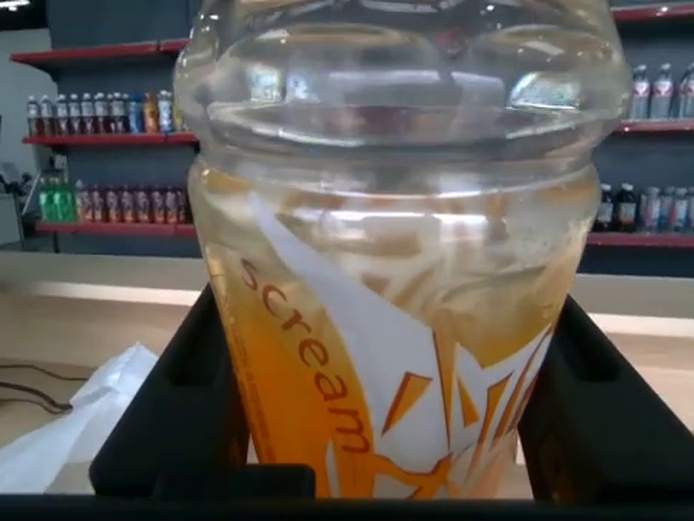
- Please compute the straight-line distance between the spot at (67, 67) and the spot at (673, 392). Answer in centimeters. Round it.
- 263 cm
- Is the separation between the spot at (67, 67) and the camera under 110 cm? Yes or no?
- No
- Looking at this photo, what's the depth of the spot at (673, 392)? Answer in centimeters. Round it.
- 54 cm
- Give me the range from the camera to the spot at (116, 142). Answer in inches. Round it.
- 79 in
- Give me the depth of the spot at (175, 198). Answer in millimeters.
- 2081 mm
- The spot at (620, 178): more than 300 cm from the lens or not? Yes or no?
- No
